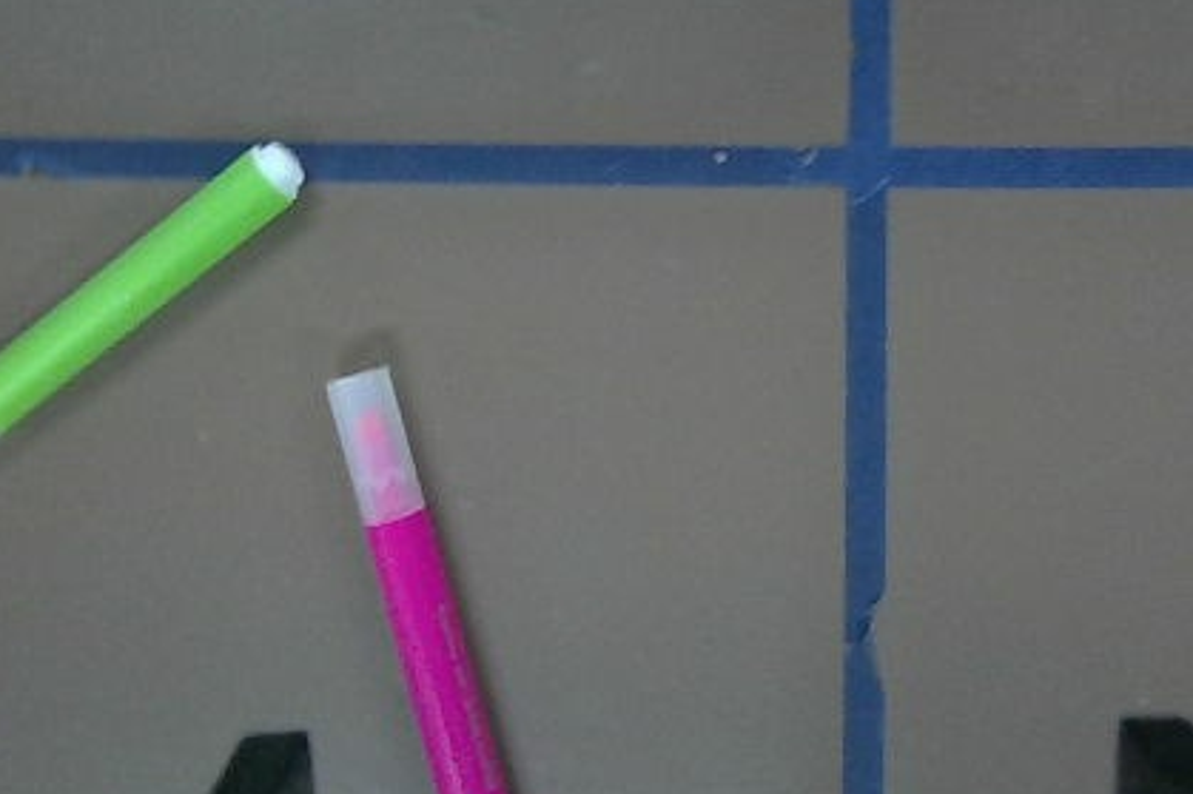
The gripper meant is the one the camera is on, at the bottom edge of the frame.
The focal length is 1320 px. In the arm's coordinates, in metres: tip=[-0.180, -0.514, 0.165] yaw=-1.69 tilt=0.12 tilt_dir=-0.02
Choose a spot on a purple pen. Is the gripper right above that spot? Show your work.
Purple pen: at (397, 525)
Spot straight below the gripper: (670, 528)
Offset right in the picture ≈ -0.065 m
Offset up in the picture ≈ 0.004 m
Picture right, in the arm's axes = (cos(yaw), sin(yaw)) = (cos(-1.69), sin(-1.69)) = (-0.119, -0.993)
Picture up, in the arm's axes = (-sin(yaw), cos(yaw)) = (0.993, -0.119)
Move = offset right × picture right + offset up × picture up = -0.065 × (-0.119, -0.993) + 0.004 × (0.993, -0.119) = (0.012, 0.064) m
Target = tip + move = (-0.180, -0.514) + (0.012, 0.064) = (-0.168, -0.450) m
Distance to move = √(0.012² + 0.064²) = 0.065 m
Lined up (within 0.02 m)? 0.065 ≥ 0.02, so no
